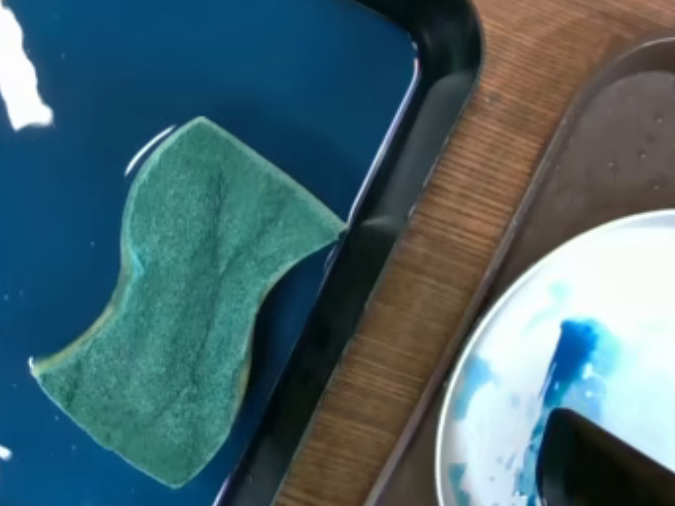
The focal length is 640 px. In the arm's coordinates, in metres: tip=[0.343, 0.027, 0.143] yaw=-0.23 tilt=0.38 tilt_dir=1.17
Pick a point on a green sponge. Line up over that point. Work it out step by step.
Green sponge: pixel (223, 225)
Where the gripper would land: (234, 288)
Error right in the image ≈ -0.003 m
Error up in the image ≈ 0.022 m
Image right, in the arm's axes = (cos(yaw), sin(yaw)) = (cos(-0.23), sin(-0.23)) = (0.974, -0.228)
Image up, in the arm's axes = (-sin(yaw), cos(yaw)) = (0.228, 0.974)
Move = error right · image right + error up · image up = -0.003 · (0.974, -0.228) + 0.022 · (0.228, 0.974) = (0.002, 0.022) m
Goal = tip + move = (0.343, 0.027) + (0.002, 0.022) = (0.345, 0.049) m
Distance to move = √(0.002² + 0.022²) = 0.022 m
Lined up before moving (within 0.02 m)? 0.022 ≥ 0.02, so no
